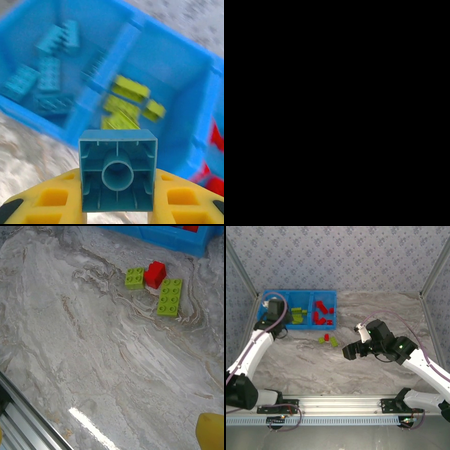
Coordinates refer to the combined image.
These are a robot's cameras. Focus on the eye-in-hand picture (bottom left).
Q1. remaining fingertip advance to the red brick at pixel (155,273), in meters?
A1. roughly 0.28 m

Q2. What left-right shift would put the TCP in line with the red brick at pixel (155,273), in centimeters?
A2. right by 10 cm

